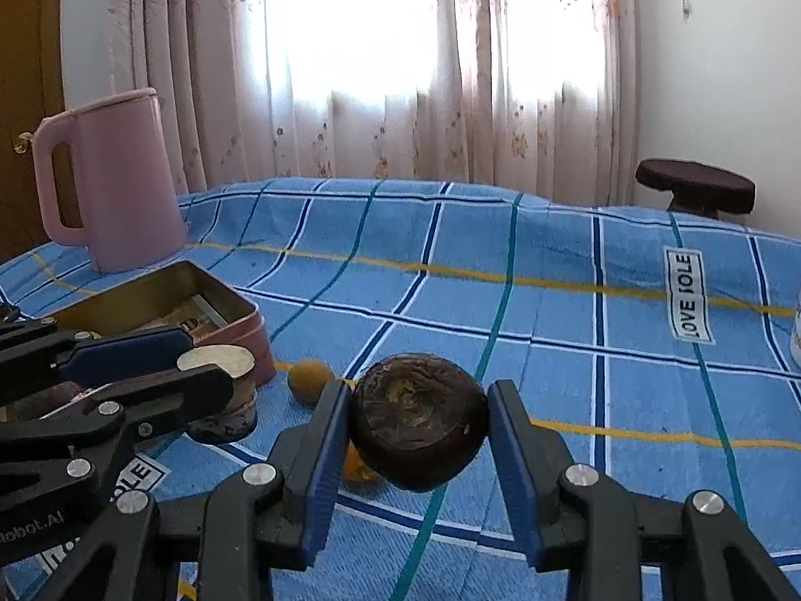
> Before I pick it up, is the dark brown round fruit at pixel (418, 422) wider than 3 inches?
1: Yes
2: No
2
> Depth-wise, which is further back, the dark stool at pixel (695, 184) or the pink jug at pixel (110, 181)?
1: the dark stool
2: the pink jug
1
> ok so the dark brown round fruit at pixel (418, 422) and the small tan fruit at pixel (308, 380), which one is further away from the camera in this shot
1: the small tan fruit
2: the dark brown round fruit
1
